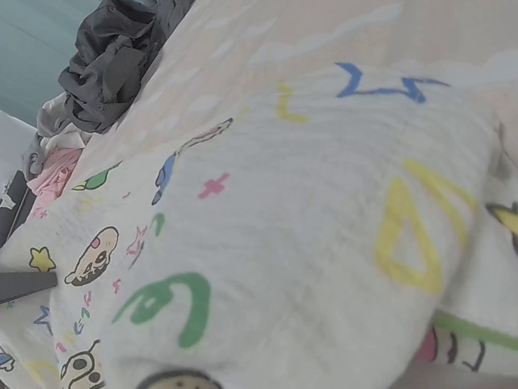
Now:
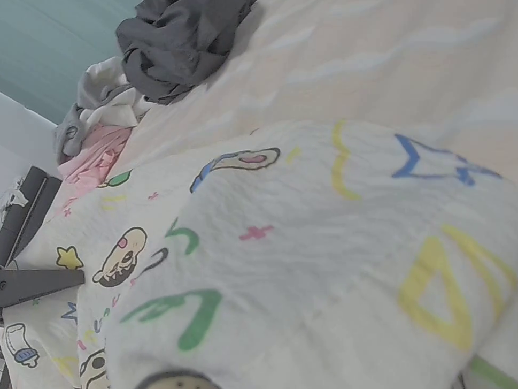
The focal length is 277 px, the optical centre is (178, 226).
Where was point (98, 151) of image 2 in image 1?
[55, 170]
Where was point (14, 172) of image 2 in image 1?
[1, 176]
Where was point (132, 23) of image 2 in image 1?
[66, 76]
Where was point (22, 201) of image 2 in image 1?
[10, 204]
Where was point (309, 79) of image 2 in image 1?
[147, 135]
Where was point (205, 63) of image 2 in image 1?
[113, 110]
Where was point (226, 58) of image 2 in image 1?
[134, 99]
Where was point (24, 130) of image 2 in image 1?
[8, 136]
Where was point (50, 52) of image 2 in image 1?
[27, 63]
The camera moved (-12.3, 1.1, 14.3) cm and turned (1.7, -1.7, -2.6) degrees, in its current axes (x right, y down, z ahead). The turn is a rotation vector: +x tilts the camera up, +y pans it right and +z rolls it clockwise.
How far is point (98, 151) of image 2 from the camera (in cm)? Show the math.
Match in image 1: (55, 170)
Lens distortion: too large to triangulate
Estimated depth ≈ 49.5 cm
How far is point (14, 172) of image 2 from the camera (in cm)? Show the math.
Match in image 1: (1, 176)
Lens distortion: too large to triangulate
Estimated depth ≈ 214.7 cm
